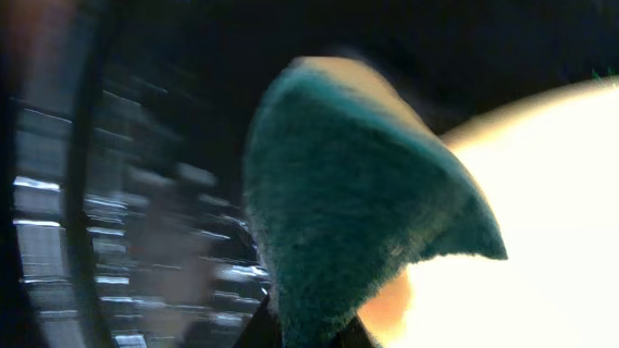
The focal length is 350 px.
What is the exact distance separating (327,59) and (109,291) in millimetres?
124

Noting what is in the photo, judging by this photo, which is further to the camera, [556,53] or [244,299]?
[244,299]

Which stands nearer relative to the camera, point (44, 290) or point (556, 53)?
point (556, 53)

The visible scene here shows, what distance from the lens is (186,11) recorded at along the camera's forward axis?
10.9 cm

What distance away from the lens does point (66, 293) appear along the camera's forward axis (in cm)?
13.7

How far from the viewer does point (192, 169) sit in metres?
0.122

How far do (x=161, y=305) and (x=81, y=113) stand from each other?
0.078 m

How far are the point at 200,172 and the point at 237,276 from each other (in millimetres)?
41

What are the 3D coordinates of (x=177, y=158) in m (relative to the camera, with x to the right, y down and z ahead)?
(-0.046, -0.005, 0.122)

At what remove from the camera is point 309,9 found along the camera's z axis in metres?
0.104

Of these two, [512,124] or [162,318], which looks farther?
[162,318]

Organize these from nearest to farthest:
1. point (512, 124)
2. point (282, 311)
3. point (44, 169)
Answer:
point (282, 311)
point (512, 124)
point (44, 169)

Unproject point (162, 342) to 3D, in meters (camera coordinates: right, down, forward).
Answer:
(-0.061, 0.069, 0.142)

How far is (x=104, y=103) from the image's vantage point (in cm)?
12.1

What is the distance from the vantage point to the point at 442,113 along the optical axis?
0.106 m

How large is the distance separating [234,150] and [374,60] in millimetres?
53

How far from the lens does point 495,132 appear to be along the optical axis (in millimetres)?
105

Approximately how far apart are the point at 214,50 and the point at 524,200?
10.7 centimetres

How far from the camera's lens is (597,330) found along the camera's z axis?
11.3cm

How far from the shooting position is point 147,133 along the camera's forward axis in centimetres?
12.1

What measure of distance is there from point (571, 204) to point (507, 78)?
43 millimetres

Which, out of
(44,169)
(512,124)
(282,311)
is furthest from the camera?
(44,169)

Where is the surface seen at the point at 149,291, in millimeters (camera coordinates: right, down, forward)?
(-64, 47, 138)
